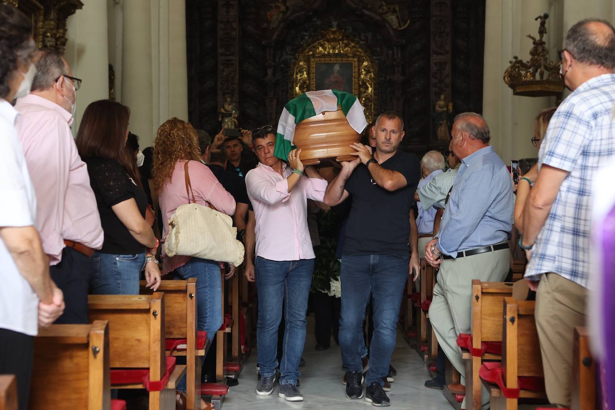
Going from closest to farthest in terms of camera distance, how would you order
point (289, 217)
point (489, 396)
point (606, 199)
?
point (606, 199) → point (489, 396) → point (289, 217)

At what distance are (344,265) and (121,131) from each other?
6.28 ft

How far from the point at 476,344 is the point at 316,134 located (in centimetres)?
154

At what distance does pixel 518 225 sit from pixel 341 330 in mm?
1993

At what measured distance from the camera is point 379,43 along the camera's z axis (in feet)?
47.9

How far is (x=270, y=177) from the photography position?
4.86 m

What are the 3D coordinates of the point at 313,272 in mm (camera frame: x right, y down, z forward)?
(55, 574, 6070)

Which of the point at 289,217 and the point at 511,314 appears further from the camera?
the point at 289,217

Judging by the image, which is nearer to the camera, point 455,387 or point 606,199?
point 606,199

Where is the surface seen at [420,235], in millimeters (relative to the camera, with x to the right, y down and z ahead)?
(1071, 285, 6727)

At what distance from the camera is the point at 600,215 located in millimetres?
1146

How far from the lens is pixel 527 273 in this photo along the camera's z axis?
2.88 m

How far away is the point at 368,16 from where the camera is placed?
14.2m

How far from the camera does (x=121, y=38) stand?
10.7 m

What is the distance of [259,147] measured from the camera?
194 inches

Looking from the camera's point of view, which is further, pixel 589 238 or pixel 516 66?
pixel 516 66

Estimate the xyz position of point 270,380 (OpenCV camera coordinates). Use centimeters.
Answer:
(-26, 123, 499)

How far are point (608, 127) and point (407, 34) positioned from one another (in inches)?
484

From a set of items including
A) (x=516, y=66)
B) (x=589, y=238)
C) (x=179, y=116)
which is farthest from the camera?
(x=179, y=116)

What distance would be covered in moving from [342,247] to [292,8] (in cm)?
1022

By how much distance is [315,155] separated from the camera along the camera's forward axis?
171 inches

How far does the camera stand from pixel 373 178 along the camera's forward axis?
4594mm

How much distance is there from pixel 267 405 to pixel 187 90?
1039 centimetres
